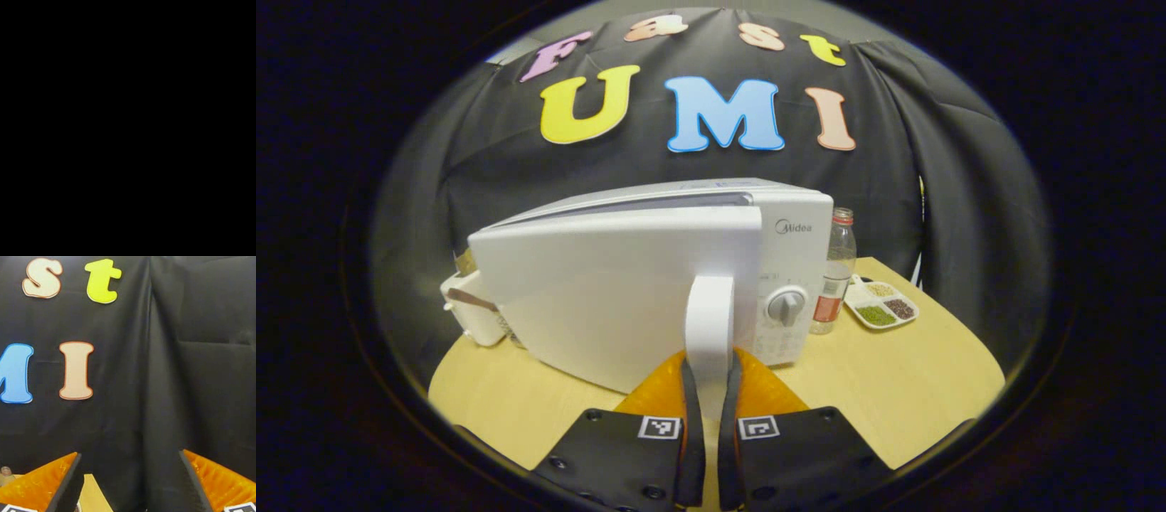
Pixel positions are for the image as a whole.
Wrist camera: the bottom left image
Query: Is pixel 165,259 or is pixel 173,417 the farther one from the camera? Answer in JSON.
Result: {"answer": "pixel 165,259"}
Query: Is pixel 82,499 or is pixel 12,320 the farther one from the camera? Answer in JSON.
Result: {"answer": "pixel 12,320"}
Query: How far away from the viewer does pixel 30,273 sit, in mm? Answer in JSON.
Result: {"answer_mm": 869}
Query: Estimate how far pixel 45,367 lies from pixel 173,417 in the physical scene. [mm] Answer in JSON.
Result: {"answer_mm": 580}
